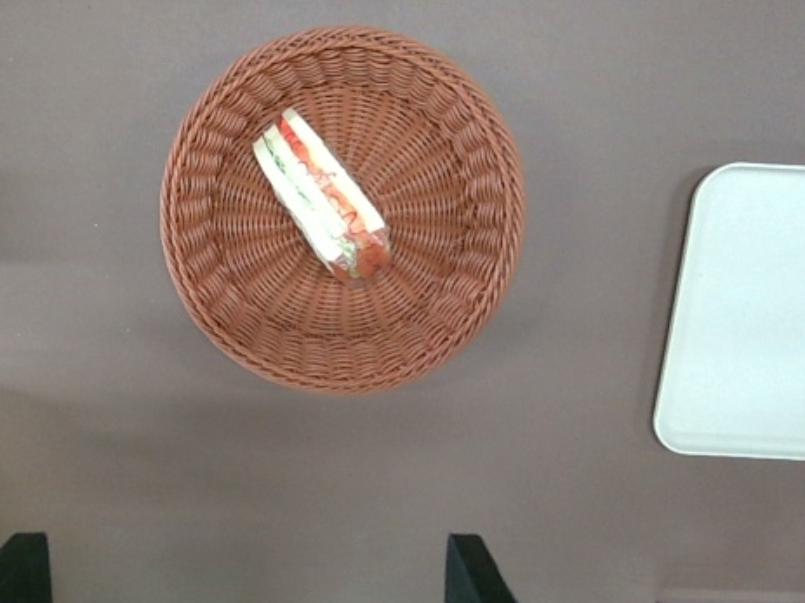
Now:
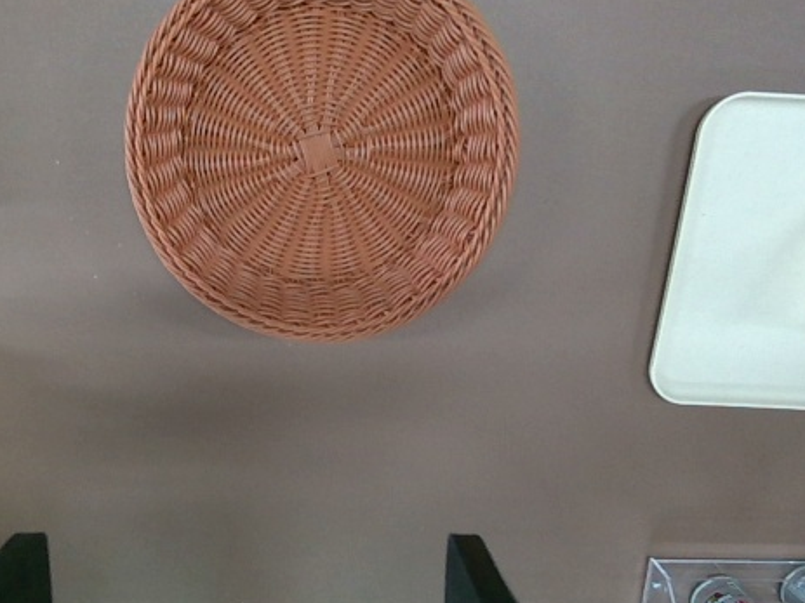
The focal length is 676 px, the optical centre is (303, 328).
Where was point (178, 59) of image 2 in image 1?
[210, 134]
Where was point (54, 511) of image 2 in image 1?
[82, 550]
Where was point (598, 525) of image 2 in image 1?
[608, 571]
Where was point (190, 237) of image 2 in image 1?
[218, 295]
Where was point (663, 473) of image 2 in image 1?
[669, 521]
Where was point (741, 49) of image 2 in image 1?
[732, 123]
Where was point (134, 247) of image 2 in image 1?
[165, 303]
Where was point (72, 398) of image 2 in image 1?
[103, 444]
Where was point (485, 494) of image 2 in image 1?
[497, 539]
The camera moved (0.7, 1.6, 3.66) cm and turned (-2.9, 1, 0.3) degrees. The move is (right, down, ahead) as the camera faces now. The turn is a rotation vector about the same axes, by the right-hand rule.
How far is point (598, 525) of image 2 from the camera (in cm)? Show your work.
Match in image 1: (608, 571)
Lens distortion: small
Without the rotation = (608, 571) rotated by (2.9, -1, -0.3) degrees = (590, 530)
Shift in x = 590 - 598 = -8 px, too small to triangulate
Depth: about 64.9 cm
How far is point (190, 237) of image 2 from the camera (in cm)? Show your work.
Match in image 1: (218, 295)
Lens distortion: small
Without the rotation = (218, 295) rotated by (2.9, -1, -0.3) degrees = (205, 261)
Shift in y = 261 - 237 = 24 px
Pixels from centre = 261 - 328 = -67 px
Depth = (focal length * move down - pixels from centre * move ahead) / shift = (676 * 1.6 - (-67) * 3.66) / 24 = (1081.6 - (-245.22)) / 24 = 1326.82 / 24 = 55.3 cm
